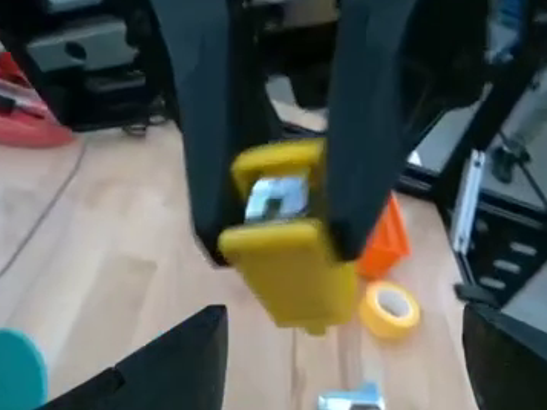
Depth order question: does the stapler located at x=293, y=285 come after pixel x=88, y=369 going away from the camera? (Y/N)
N
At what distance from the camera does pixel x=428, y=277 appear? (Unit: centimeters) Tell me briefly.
Pixel x=428, y=277 lies at roughly 60.2 cm from the camera.
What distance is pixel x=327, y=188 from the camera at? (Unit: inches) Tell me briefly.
The distance from the camera to pixel x=327, y=188 is 3.1 in.
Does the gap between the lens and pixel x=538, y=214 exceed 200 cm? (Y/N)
N
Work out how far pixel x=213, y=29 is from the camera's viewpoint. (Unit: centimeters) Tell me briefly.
Pixel x=213, y=29 has a depth from the camera of 9.6 cm.
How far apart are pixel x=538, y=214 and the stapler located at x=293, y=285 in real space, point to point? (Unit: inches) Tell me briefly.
Pixel x=538, y=214 and the stapler located at x=293, y=285 are 33.1 in apart.
